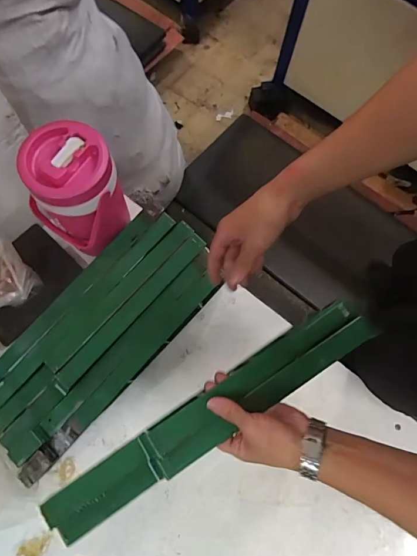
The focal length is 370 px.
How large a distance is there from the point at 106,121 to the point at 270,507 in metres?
0.871

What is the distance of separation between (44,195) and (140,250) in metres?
0.188

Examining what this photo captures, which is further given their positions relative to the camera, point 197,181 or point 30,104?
point 197,181

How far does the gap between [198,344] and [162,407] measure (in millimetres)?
134

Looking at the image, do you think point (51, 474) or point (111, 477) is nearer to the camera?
point (111, 477)

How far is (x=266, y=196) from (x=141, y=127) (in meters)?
0.655

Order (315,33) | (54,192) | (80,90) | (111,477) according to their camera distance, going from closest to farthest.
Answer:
1. (111,477)
2. (54,192)
3. (80,90)
4. (315,33)

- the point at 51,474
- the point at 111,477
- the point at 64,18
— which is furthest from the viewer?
the point at 64,18

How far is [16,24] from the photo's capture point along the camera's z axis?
625 mm

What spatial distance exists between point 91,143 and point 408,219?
138.3 cm

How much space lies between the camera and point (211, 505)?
2.072 feet

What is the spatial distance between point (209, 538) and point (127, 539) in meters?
0.138

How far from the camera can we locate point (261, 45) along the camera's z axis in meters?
1.893

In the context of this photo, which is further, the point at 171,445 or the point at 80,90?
the point at 80,90

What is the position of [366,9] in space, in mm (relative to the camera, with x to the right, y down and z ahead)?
(512, -871, 1206)

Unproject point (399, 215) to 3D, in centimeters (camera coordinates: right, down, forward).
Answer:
(76.8, -25.0, 150.1)

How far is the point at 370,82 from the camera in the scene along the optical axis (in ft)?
4.553

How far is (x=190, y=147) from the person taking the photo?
1732 mm

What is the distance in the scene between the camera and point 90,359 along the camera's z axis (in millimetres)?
610

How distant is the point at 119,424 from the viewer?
2.144 ft

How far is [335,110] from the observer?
1528 mm

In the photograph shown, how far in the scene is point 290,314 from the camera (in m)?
1.345

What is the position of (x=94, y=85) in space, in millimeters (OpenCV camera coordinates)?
(-249, -419, 790)
